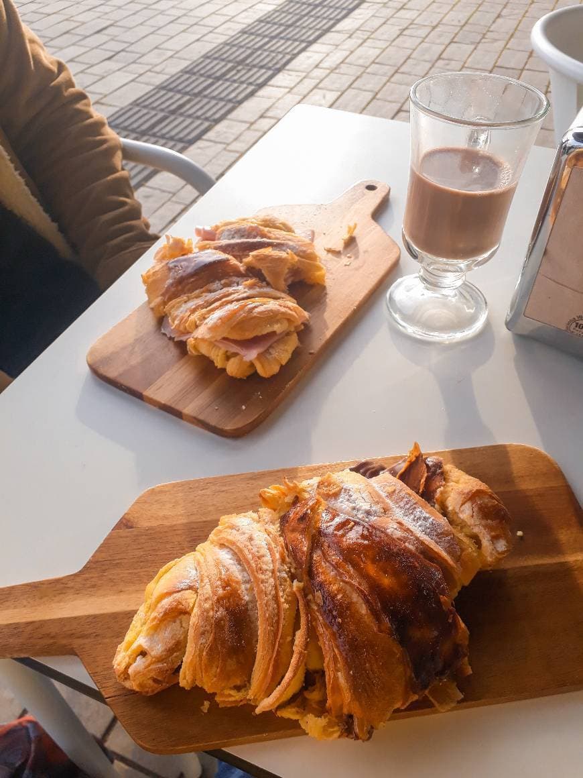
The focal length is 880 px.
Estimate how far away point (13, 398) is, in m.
0.497
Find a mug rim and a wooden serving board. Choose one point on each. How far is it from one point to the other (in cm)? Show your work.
Mug rim: pixel (479, 121), depth ≈ 44.8 cm
Wooden serving board: pixel (255, 395), depth ≈ 48.7 cm
Gap across the image ≈ 18.2 cm
Depth gap = 48.7 - 44.8 = 3.9 cm
Straight-line distance = √(gap across the image² + depth gap²) = √(18.2² + 3.9²) = 18.6 cm
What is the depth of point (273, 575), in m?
0.375
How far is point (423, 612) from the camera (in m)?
0.363
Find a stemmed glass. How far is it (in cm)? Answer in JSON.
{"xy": [458, 194], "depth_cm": 46.7}
